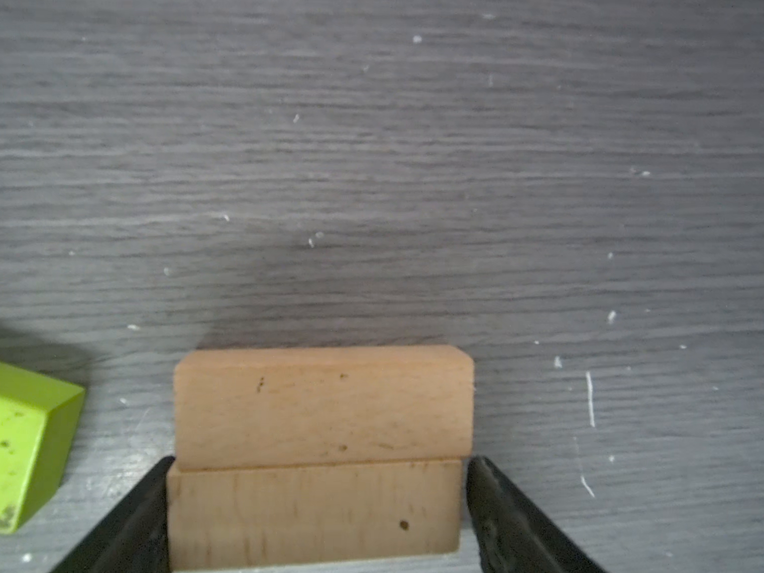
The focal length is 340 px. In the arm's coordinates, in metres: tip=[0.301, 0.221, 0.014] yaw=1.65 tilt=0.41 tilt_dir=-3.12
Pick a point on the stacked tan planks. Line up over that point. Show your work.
Stacked tan planks: at (324, 409)
Where the gripper would land: (334, 471)
Offset right in the image ≈ -0.003 m
Offset up in the image ≈ 0.021 m
Image right, in the arm's axes = (cos(yaw), sin(yaw)) = (cos(1.65), sin(1.65)) = (-0.079, 0.997)
Image up, in the arm's axes = (-sin(yaw), cos(yaw)) = (-0.997, -0.079)
Move = offset right × image right + offset up × image up = -0.003 × (-0.079, 0.997) + 0.021 × (-0.997, -0.079) = (-0.021, -0.005) m
New position = tip + move = (0.301, 0.221) + (-0.021, -0.005) = (0.280, 0.216) m
Distance to move = √((-0.021)² + (-0.005)²) = 0.022 m
Lined up before the move (within 0.02 m)? 0.022 ≥ 0.02, so no
